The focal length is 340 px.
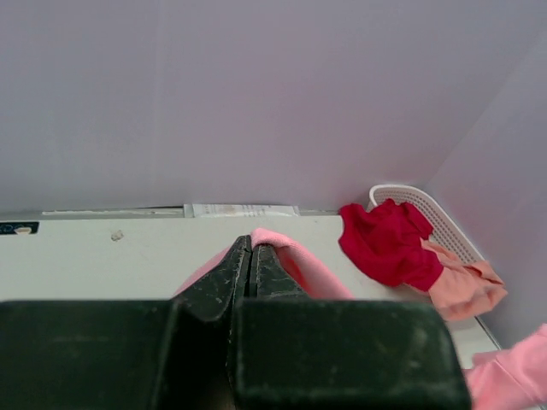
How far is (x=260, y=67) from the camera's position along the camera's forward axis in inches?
25.52

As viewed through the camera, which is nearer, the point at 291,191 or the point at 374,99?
the point at 374,99

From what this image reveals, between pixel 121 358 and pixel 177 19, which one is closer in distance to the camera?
pixel 121 358

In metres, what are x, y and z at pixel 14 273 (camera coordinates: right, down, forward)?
(-0.467, 0.121, 0.614)

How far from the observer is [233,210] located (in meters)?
0.895

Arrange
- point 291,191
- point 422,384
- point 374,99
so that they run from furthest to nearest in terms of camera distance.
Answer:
1. point 291,191
2. point 374,99
3. point 422,384

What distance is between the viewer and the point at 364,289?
80.7cm

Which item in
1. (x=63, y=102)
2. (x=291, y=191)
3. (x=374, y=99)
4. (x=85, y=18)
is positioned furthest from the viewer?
(x=291, y=191)

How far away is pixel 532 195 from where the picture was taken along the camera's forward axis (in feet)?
2.547

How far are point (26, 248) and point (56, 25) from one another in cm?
41.8

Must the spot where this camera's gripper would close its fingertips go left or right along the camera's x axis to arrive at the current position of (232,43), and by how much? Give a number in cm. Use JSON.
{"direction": "left", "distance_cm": 5.8}

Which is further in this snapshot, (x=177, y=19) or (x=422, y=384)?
(x=177, y=19)

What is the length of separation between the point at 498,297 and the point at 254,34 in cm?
78.1

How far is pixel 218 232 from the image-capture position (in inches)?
32.02

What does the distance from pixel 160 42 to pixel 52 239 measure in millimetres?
448

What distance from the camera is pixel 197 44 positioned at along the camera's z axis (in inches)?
23.13

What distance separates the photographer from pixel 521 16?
0.707 meters

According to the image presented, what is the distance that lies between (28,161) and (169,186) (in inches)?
11.21

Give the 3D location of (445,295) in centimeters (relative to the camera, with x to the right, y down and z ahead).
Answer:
(38.6, 18.9, 71.9)

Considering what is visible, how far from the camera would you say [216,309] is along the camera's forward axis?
0.073 meters

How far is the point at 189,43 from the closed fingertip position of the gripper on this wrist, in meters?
0.545

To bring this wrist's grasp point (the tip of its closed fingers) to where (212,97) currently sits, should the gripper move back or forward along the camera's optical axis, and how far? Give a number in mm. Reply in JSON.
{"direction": "forward", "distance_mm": 519}

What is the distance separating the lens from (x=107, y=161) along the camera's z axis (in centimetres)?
71.0

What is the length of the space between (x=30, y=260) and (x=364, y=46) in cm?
78.0

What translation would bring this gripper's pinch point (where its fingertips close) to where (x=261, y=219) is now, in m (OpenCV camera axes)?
(-0.010, 0.012, 0.738)

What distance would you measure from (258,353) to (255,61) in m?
0.672

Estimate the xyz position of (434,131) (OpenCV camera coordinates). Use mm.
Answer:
(451, -208, 897)
